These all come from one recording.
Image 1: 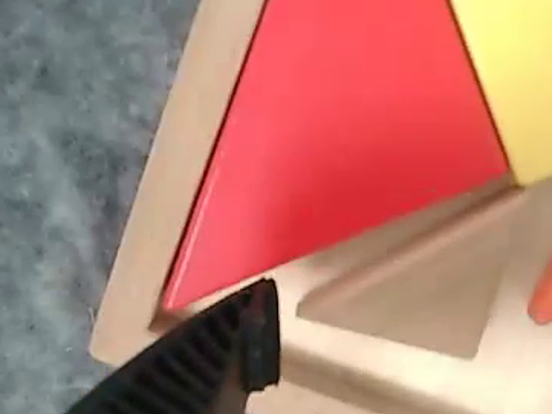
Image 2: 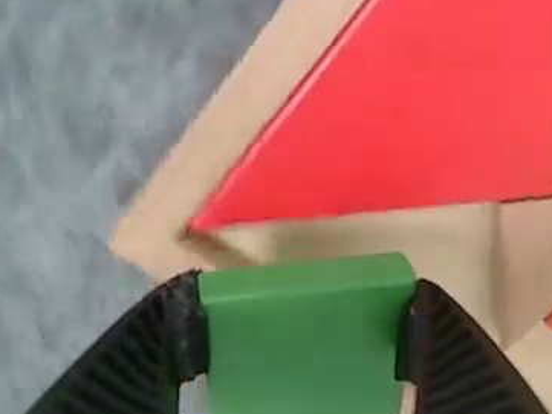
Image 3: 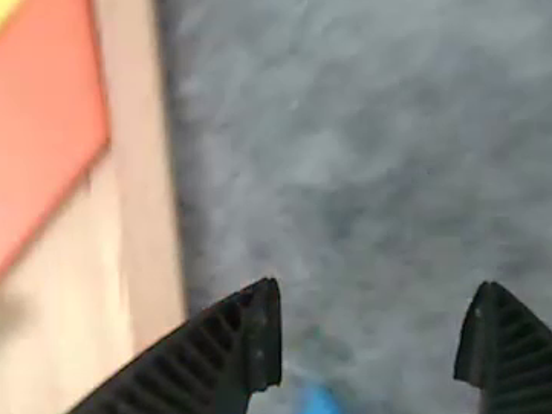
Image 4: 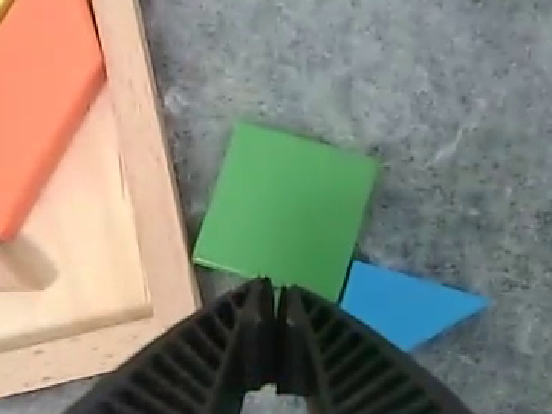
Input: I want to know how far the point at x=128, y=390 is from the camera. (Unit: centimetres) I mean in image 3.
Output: 9.6 cm
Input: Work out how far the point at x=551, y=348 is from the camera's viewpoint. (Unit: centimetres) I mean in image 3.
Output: 10.4 cm
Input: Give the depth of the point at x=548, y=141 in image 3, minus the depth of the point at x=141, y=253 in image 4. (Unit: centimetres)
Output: -2.2 cm
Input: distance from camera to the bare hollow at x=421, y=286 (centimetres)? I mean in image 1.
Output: 13.0 cm
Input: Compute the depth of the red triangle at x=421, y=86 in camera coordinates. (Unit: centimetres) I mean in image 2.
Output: 11.6 cm
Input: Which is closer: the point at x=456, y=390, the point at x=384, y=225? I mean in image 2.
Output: the point at x=456, y=390
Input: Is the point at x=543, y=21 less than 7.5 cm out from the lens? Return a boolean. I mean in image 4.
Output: false
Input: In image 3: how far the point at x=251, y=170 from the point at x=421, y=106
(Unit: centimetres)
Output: 3.7 cm
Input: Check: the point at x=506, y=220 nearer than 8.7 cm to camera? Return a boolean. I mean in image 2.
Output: false
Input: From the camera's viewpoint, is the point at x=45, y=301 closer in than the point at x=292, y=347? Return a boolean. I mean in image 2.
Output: false
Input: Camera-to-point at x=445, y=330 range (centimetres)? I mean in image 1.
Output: 13.2 cm
